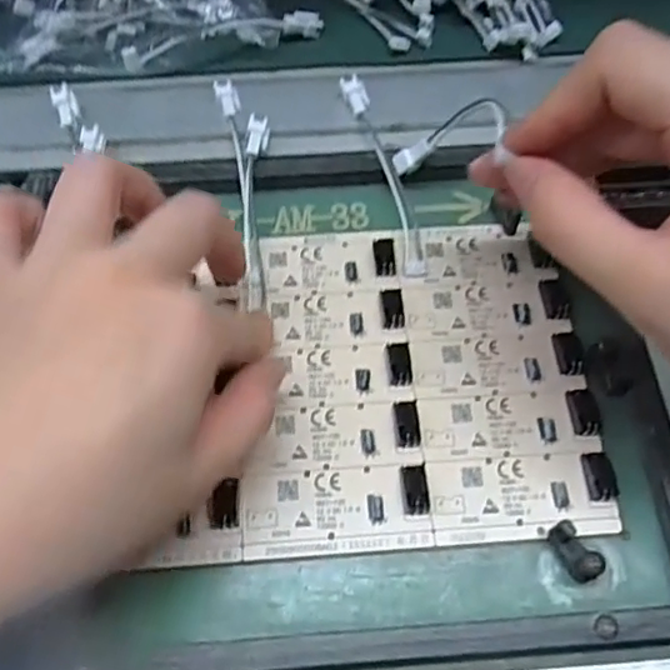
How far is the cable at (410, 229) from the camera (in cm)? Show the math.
Endpoints: (350, 74), (420, 275)
Actual span ≈ 9.0 cm
Span in pixels = √((420 − 350)² + (275 − 74)²) = 213 px
Focal length ≈ 710 px
Distance from the camera = focal length × actual span / span in pixels = 710 × 9.0 / 213 = 30.0 cm
